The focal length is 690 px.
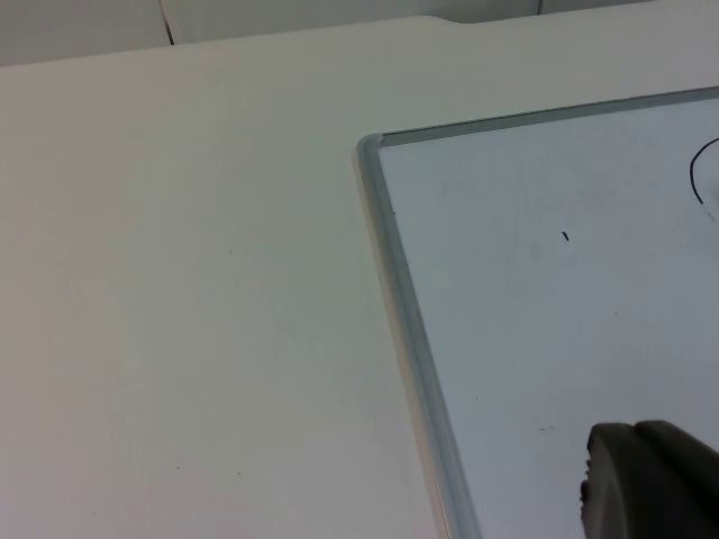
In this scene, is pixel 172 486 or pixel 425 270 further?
pixel 425 270

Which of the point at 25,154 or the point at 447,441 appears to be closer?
the point at 447,441

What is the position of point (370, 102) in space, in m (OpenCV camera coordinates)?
(0.006, -0.165, 0.638)

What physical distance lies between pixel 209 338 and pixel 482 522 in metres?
0.213

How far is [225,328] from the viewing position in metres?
0.474

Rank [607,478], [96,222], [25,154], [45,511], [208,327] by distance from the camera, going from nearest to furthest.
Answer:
[607,478] → [45,511] → [208,327] → [96,222] → [25,154]

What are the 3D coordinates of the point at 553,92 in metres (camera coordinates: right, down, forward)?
(0.173, -0.173, 0.634)

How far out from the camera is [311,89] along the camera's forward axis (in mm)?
655

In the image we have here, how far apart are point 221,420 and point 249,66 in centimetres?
39.3

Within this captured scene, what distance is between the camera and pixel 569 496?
387 millimetres

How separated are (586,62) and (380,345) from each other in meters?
0.382

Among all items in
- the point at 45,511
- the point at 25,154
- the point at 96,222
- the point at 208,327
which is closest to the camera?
the point at 45,511

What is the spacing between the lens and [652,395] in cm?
42.6

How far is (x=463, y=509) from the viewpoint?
38.6cm

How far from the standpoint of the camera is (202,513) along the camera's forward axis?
0.390 m

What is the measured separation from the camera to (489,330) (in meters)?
0.462

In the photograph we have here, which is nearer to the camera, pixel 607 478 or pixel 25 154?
pixel 607 478

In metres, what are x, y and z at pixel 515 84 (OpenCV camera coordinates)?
(0.140, -0.183, 0.645)

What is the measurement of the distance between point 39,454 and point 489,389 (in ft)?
0.905

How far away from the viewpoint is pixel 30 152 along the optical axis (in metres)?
0.605

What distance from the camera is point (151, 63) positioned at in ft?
2.272

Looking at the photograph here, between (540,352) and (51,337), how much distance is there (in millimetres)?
329

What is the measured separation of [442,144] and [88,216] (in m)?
0.296
